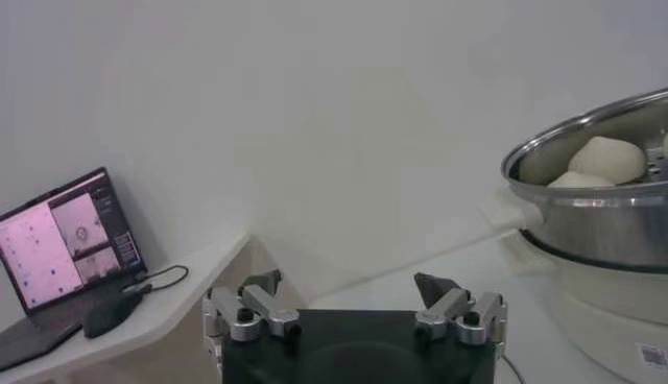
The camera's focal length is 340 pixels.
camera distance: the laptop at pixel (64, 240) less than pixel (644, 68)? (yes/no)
no
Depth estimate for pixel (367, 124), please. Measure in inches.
The camera sees pixel (367, 124) at a depth of 27.3in.
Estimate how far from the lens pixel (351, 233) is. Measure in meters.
Looking through the camera, pixel (351, 233) is about 0.745m away.
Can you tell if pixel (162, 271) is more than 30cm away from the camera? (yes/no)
yes
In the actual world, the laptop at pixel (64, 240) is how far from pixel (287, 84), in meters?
The real-world distance between the laptop at pixel (64, 240) and pixel (287, 84) is approximately 0.632m.
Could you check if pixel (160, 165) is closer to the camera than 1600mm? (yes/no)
yes
